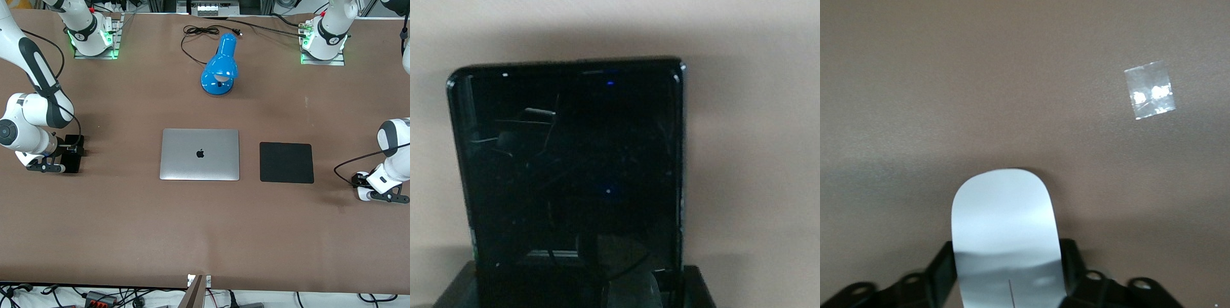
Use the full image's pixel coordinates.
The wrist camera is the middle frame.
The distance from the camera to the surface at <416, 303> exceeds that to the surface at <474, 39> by 4 cm.
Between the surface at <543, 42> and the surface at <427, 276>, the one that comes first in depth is the surface at <543, 42>.
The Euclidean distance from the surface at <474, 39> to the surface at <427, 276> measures 10 cm.
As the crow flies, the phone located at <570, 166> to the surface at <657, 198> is 3 cm.
